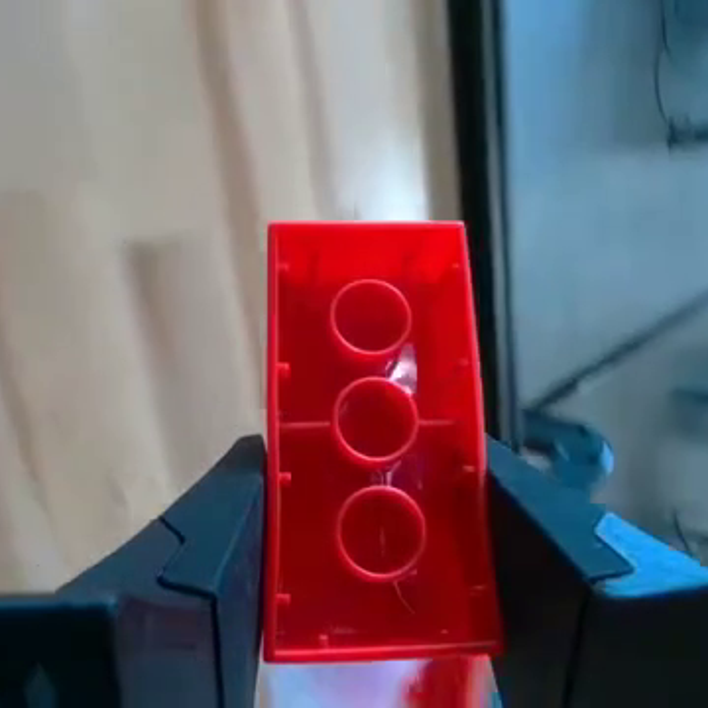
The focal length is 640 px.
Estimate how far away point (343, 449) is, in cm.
9.0
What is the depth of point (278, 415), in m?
0.094
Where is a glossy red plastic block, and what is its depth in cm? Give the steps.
Position in the image: (380, 592)
Endpoints: (382, 223), (382, 657)
Apparent span = 657 - 223 = 434 px
Physical span ≈ 6.3 cm
Distance = focal length * physical span / apparent span = 640 * 6.3 / 434 = 9.3 cm
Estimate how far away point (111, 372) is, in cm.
21.5
